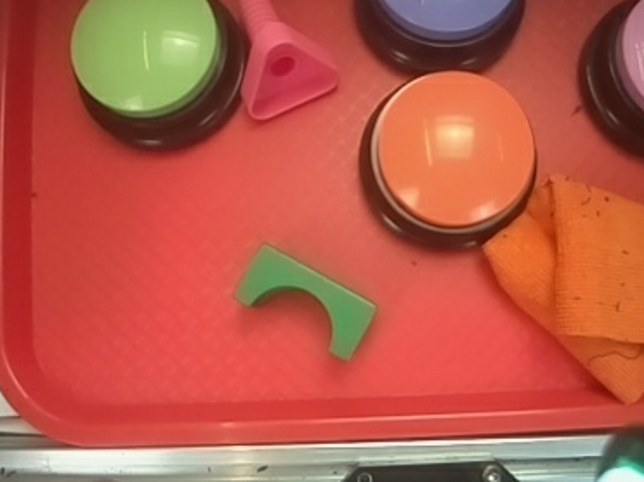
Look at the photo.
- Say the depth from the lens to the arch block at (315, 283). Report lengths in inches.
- Approximately 10.3 inches
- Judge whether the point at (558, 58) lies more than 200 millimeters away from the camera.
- Yes
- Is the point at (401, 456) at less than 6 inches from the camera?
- No
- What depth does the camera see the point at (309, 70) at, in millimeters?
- Approximately 288 millimeters
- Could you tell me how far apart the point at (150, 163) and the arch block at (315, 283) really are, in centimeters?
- Approximately 11.1 centimeters
